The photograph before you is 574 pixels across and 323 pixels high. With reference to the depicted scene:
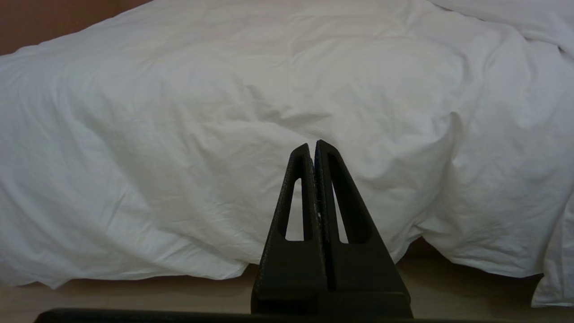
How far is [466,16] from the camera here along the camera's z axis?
31.25 inches

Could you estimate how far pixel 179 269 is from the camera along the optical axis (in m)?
0.611

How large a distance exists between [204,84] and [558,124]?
1.997ft

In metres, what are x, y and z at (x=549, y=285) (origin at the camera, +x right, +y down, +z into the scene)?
(0.499, 0.231, 0.559)

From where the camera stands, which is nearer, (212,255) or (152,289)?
(212,255)

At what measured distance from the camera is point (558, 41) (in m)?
0.545

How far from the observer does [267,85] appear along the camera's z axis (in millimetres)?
528

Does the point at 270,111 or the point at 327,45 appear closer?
the point at 270,111

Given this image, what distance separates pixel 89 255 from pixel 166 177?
0.849ft

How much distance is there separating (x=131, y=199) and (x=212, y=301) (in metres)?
0.401

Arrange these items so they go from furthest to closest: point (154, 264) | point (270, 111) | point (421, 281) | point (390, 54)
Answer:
point (421, 281)
point (154, 264)
point (390, 54)
point (270, 111)

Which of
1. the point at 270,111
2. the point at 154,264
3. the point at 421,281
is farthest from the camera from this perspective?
the point at 421,281

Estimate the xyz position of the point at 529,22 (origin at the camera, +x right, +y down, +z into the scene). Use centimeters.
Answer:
(50.7, -30.1, 61.4)

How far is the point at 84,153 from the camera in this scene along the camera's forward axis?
0.549 m

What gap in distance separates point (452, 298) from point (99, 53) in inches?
41.87

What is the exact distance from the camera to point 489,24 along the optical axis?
2.243 ft

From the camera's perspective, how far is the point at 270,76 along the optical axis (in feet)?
1.769

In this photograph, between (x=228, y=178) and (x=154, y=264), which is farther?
(x=154, y=264)

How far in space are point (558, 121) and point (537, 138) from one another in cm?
4.2

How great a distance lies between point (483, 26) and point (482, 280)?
0.660 m

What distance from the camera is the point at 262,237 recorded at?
1.912ft

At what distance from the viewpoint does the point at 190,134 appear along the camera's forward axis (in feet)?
1.723

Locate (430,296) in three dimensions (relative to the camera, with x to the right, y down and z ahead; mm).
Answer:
(388, 358, 796)
